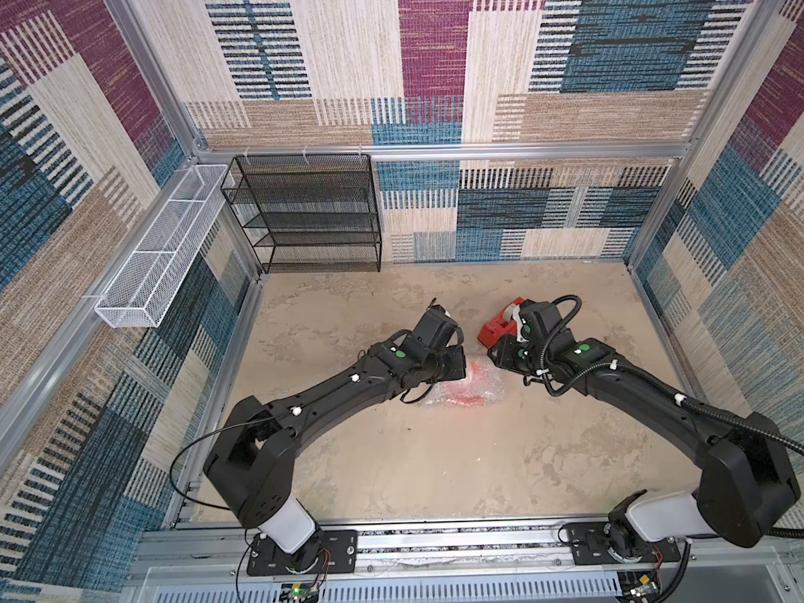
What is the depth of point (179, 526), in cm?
80.8
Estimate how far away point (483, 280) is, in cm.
118.9
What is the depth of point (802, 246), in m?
0.693
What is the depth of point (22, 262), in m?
0.550
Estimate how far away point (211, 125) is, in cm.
91.2
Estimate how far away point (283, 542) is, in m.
0.601
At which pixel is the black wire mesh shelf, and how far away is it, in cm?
(305, 213), 111.8 cm
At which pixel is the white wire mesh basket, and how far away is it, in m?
(144, 289), 0.721 m
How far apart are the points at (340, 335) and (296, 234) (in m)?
0.341
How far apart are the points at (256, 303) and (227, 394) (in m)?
0.289
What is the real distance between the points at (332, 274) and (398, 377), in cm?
70.5
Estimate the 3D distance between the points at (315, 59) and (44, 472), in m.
0.848
